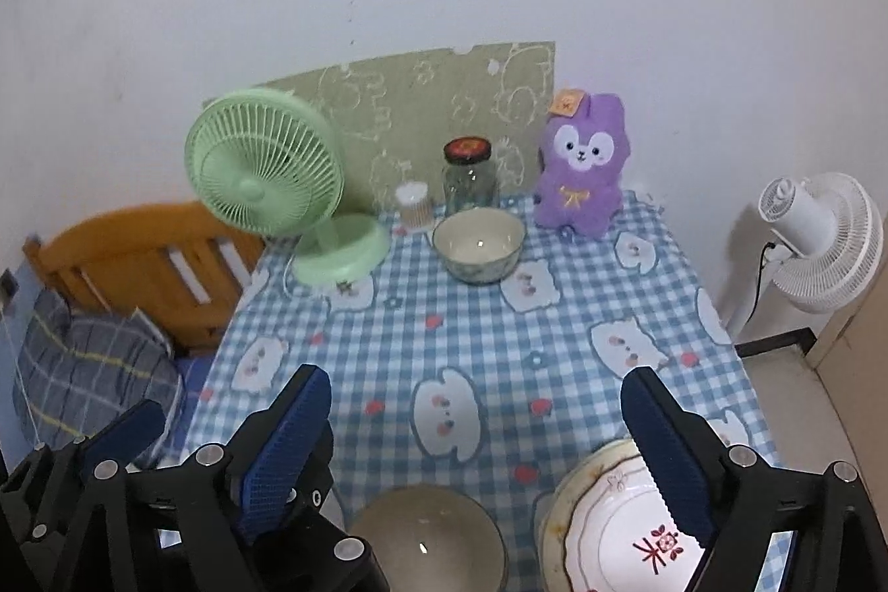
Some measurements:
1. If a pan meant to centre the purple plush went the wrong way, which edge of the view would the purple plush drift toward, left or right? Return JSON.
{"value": "right"}
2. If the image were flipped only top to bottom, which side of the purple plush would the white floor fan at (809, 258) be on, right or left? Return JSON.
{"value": "right"}
